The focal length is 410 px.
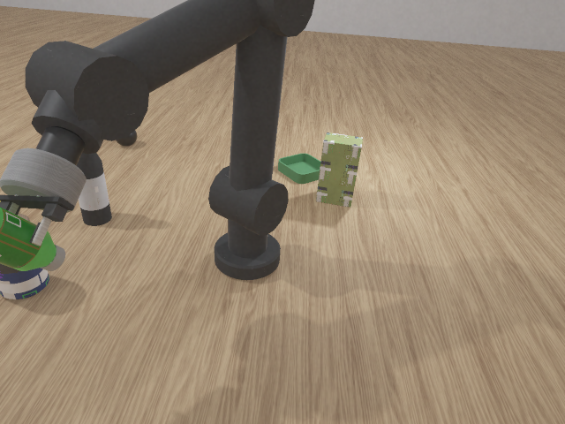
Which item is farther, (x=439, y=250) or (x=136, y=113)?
(x=439, y=250)

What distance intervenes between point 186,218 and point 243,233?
247 millimetres

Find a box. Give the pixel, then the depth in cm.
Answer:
(338, 169), 99.7 cm

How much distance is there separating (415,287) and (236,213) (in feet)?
1.24

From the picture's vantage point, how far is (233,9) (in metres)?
0.55

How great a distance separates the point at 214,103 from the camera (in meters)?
1.69

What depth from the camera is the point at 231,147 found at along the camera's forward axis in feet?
2.30

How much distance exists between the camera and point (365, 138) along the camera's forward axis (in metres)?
1.47

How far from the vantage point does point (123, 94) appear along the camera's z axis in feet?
1.63

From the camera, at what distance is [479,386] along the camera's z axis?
61.7 centimetres

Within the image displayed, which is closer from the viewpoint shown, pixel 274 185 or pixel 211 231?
pixel 274 185

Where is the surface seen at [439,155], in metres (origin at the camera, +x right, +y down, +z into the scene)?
(0.529, -0.192, 1.380)

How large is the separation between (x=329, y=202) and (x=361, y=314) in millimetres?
382

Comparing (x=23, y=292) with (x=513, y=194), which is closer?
(x=23, y=292)

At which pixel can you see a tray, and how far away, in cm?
[300,166], 122.4 cm

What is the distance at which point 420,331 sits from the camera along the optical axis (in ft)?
2.30

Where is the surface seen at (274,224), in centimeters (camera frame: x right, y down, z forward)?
(-1.4, 2.4, 76.4)

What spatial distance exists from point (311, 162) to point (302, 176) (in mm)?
127

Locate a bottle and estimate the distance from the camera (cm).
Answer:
(24, 250), 42.0 cm

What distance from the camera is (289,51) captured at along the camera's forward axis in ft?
9.00
